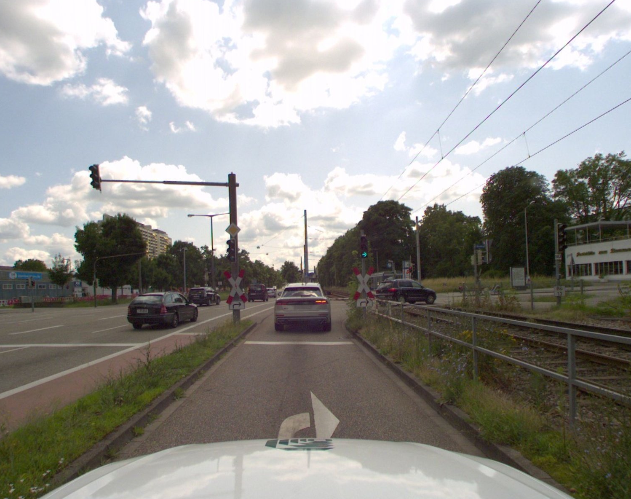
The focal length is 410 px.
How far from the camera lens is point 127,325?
16.9 m

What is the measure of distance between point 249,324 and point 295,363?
23.4ft

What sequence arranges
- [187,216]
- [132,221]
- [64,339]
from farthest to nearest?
1. [132,221]
2. [187,216]
3. [64,339]

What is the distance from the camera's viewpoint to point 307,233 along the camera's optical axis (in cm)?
5097

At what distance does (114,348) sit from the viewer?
1030cm

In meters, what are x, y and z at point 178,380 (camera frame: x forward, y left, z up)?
(5.83, 2.07, -1.92)

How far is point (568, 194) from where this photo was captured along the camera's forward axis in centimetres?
6520

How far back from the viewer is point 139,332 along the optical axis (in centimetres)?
1398

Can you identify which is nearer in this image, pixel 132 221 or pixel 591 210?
pixel 132 221

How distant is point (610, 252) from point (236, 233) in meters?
51.5

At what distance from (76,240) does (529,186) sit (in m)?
62.8

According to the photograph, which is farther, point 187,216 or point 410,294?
point 187,216

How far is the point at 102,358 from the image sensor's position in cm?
877

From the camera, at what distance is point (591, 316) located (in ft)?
46.7

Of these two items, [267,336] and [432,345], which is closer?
[432,345]

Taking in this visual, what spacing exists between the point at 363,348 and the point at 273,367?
324 centimetres

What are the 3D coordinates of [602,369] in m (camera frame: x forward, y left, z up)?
(7.05, -4.80, -2.02)

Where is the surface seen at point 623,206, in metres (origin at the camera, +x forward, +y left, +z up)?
(63.84, -44.90, 6.02)

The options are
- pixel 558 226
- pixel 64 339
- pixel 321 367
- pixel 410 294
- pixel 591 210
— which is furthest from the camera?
pixel 591 210

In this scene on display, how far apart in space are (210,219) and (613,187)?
59.5 metres

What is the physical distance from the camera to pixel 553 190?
65088 millimetres

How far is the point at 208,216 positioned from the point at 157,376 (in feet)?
145

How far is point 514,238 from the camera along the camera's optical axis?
204ft
